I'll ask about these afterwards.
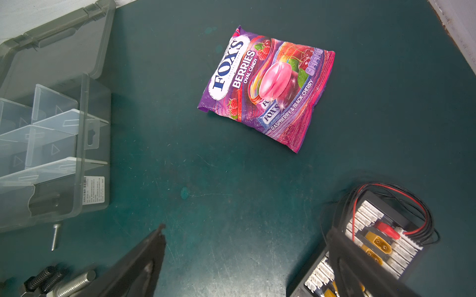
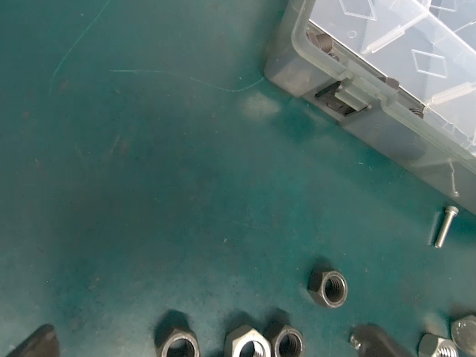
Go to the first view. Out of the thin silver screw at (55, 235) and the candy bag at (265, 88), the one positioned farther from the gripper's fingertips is the thin silver screw.
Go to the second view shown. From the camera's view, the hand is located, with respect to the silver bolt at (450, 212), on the left.
